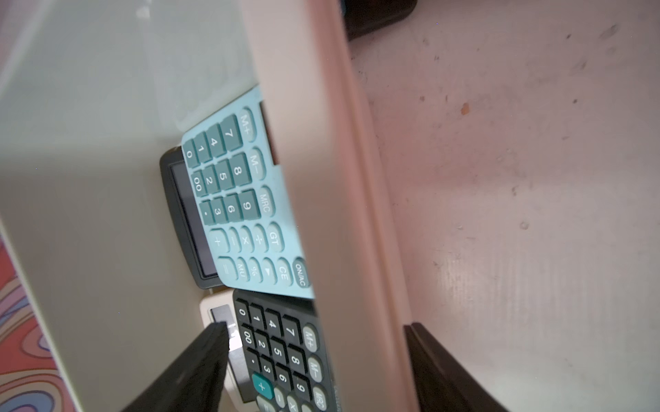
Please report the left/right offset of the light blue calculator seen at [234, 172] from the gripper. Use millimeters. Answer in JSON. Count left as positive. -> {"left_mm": 58}
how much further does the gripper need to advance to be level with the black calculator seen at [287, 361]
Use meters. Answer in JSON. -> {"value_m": 0.04}
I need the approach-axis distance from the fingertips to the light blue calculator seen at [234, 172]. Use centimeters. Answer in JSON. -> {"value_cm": 9}
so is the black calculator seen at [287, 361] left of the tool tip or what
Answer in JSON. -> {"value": true}
